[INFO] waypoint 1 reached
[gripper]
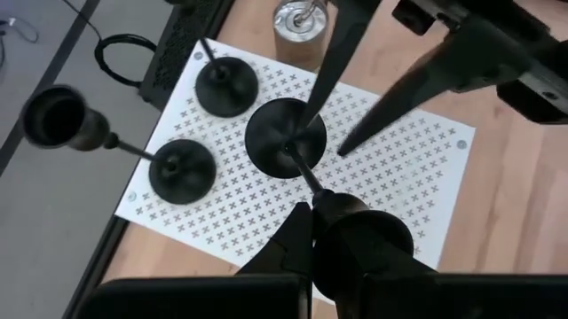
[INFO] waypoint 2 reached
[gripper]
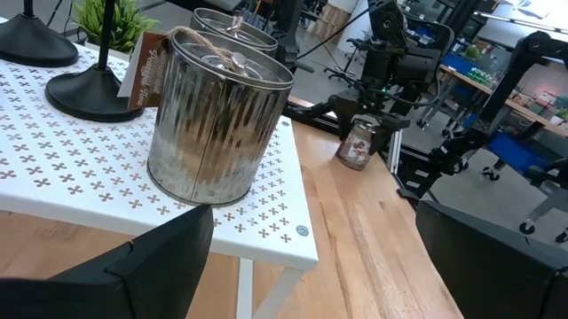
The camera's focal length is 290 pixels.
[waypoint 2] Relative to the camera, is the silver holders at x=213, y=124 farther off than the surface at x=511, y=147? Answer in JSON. {"value": false}
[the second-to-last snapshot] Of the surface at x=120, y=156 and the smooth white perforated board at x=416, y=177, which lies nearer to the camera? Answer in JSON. {"value": "smooth white perforated board at x=416, y=177"}
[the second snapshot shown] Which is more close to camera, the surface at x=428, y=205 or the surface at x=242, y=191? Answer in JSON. {"value": "surface at x=428, y=205"}
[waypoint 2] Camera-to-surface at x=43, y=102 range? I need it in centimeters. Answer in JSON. {"value_cm": 21.0}
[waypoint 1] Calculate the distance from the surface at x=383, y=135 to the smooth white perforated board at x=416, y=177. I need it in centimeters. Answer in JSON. {"value_cm": 5.5}
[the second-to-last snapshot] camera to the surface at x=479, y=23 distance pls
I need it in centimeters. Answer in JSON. {"value_cm": 10.9}
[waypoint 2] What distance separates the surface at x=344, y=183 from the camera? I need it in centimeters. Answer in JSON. {"value_cm": 57.9}
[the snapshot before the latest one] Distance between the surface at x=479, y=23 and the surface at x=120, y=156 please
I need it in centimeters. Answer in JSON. {"value_cm": 148.3}
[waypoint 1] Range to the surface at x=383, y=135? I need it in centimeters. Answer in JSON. {"value_cm": 30.0}
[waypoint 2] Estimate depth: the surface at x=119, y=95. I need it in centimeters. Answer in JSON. {"value_cm": 17.6}
